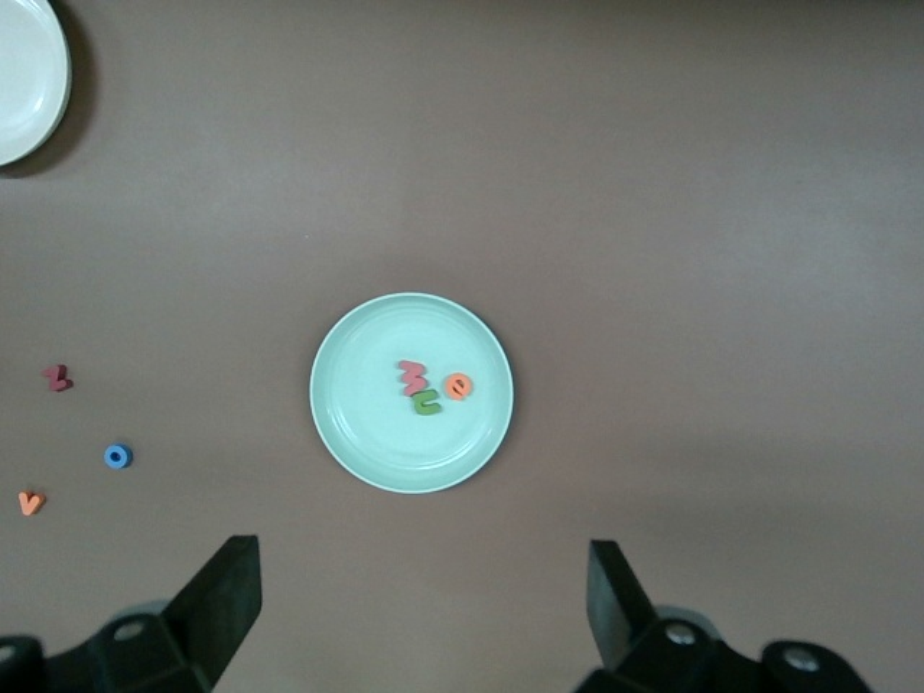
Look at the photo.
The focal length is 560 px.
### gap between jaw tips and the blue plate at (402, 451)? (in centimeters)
41.2

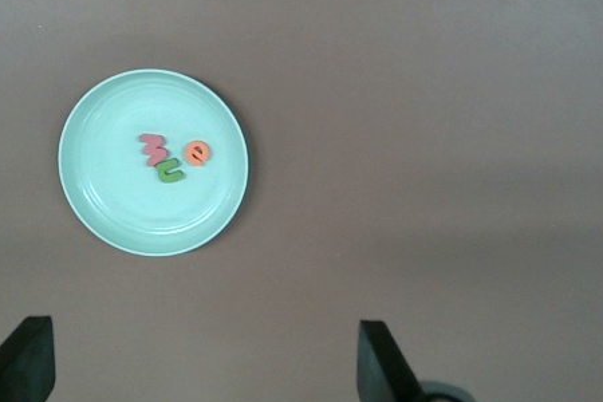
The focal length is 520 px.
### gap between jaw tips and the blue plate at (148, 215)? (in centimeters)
41.5

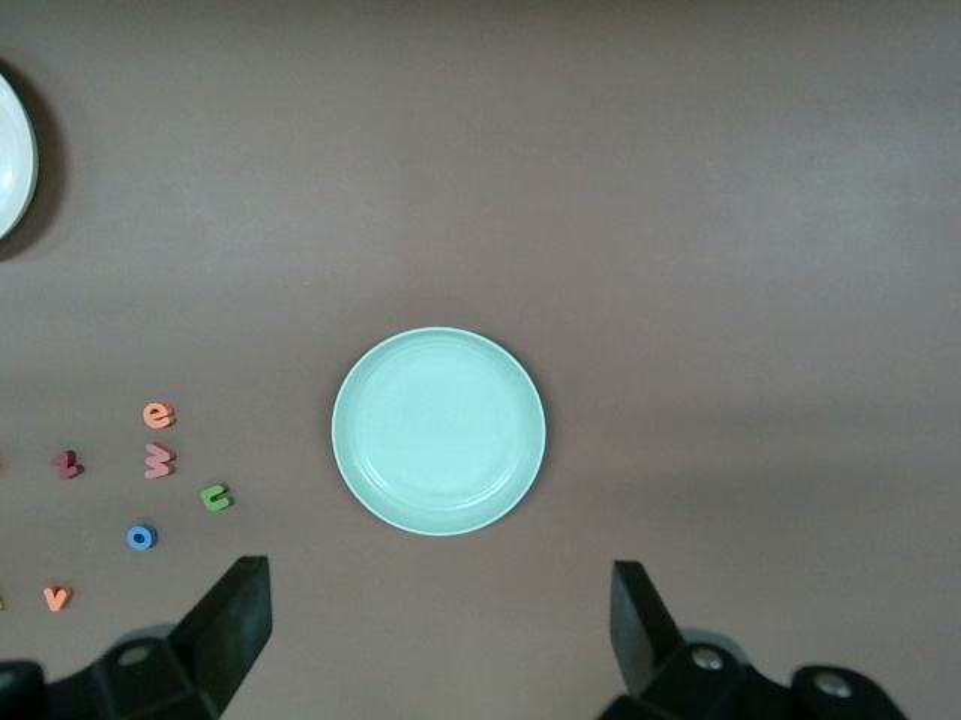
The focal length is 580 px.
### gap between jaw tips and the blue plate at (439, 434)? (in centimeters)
39.6

